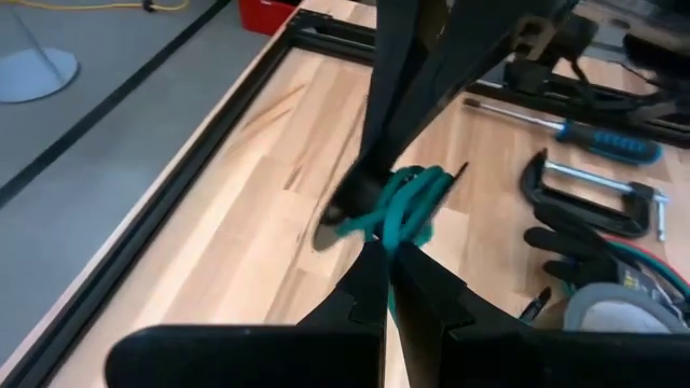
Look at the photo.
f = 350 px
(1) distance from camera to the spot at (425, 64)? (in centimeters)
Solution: 12.0
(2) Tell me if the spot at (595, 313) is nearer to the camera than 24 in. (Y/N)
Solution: Y
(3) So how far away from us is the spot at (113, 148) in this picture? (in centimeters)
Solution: 142.7
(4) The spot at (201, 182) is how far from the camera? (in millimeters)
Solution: 399
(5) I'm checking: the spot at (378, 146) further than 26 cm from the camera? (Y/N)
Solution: N
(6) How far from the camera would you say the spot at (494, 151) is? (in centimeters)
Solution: 46.3
